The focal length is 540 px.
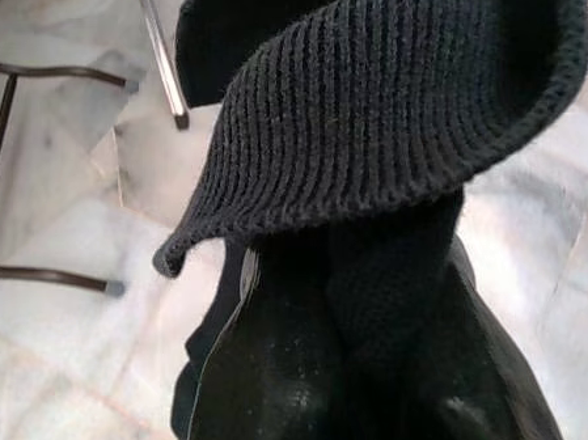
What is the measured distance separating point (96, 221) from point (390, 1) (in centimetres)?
94.9

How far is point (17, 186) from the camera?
1016 mm

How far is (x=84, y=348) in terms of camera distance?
0.837 meters

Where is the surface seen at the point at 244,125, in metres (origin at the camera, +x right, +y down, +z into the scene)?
(-0.006, -0.012, 0.068)

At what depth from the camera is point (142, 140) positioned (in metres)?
1.006

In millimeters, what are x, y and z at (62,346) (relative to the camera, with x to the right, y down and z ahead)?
(-364, 199, 847)

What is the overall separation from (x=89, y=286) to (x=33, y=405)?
19.3 centimetres

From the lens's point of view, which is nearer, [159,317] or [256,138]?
[256,138]

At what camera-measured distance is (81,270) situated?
35.32 inches

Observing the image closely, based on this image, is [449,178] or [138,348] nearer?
[449,178]

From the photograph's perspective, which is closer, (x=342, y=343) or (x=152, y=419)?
(x=342, y=343)

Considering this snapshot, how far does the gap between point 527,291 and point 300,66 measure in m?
0.771

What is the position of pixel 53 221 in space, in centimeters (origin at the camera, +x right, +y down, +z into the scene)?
(-43.0, 0.3, 95.7)

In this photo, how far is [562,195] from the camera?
0.790 m

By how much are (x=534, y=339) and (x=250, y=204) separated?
75.9 cm

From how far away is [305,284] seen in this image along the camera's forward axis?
6.3cm

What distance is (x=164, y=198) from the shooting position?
932mm

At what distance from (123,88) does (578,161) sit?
0.861m

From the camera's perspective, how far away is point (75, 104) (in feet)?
3.596

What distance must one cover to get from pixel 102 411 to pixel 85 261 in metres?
0.252

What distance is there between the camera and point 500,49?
59mm
